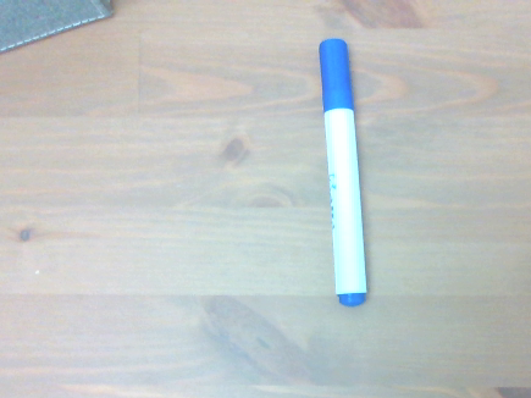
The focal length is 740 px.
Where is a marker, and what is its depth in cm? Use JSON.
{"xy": [342, 171], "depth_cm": 36.9}
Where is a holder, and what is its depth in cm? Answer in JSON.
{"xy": [22, 25], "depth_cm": 38.0}
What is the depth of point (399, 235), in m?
0.382
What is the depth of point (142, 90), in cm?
39.0
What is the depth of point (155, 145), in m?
0.388
